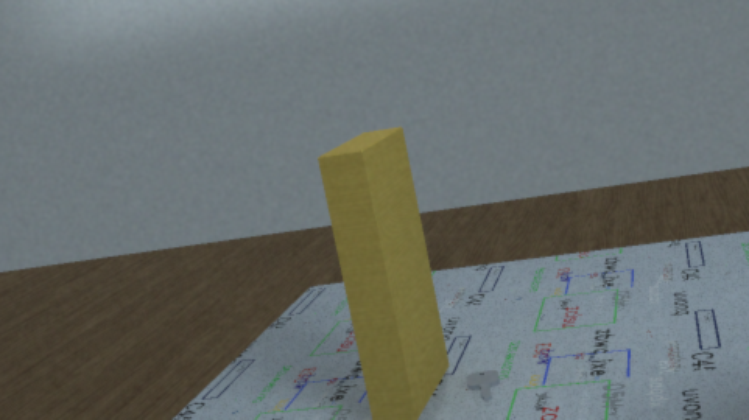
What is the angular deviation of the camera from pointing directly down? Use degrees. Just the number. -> 79
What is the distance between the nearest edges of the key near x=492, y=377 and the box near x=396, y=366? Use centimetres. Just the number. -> 2.1
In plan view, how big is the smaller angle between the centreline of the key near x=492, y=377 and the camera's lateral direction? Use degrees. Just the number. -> 87
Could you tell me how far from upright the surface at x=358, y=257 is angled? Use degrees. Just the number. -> 0
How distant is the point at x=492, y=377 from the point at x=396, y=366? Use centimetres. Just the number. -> 8.2
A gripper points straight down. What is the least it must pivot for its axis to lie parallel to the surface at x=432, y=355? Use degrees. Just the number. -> 0
